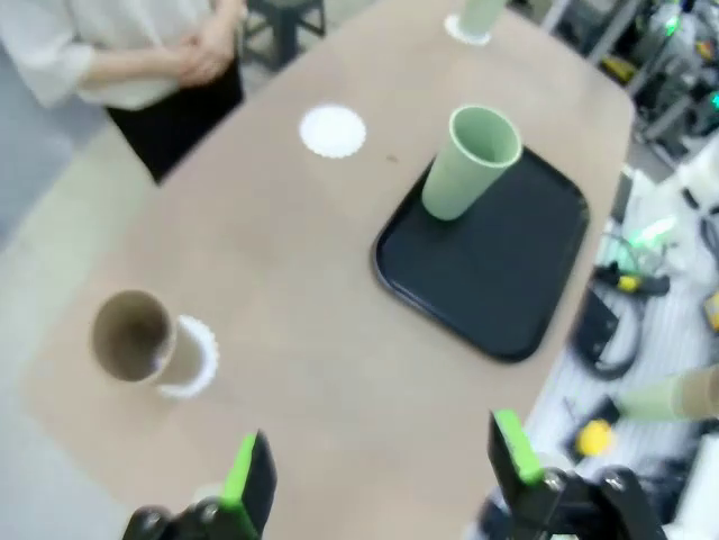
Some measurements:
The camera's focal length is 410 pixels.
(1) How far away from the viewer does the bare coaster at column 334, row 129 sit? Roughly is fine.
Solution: 59 centimeters
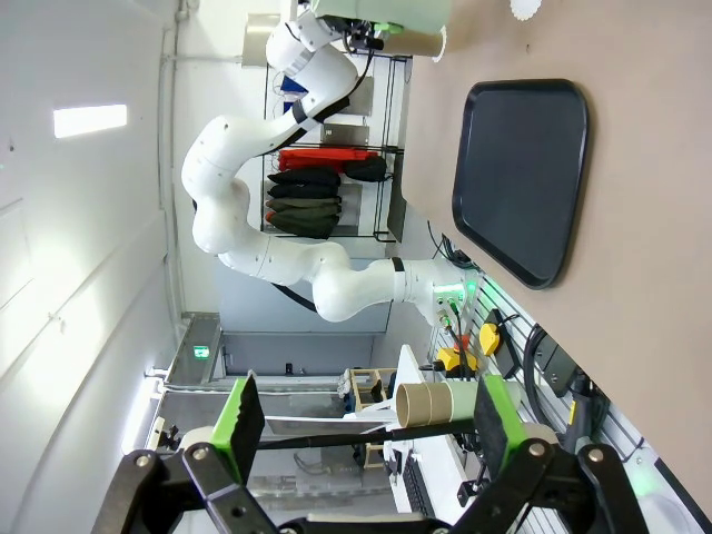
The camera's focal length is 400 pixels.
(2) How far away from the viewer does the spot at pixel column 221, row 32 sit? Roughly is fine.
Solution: 351 centimeters
